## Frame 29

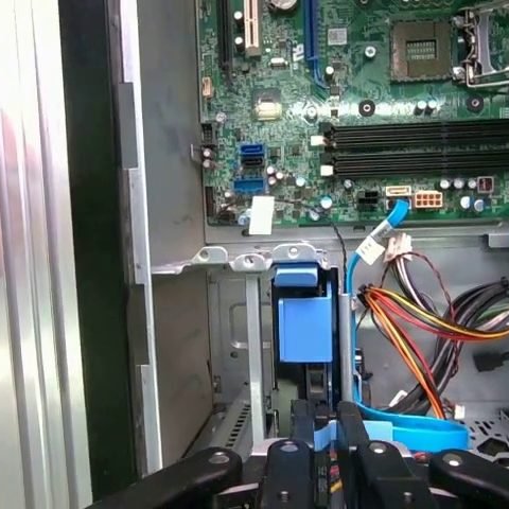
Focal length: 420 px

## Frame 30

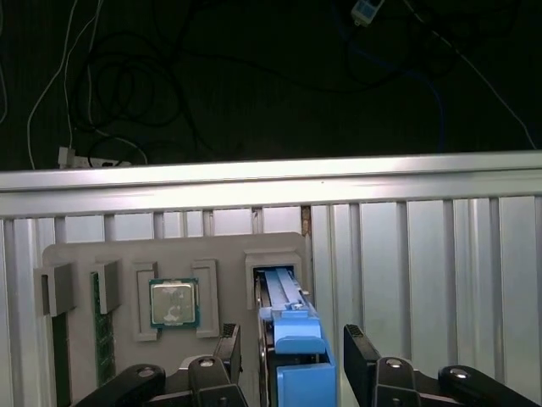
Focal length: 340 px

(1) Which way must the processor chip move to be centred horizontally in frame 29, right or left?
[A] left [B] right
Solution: A
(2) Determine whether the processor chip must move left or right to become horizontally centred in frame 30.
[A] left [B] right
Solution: B
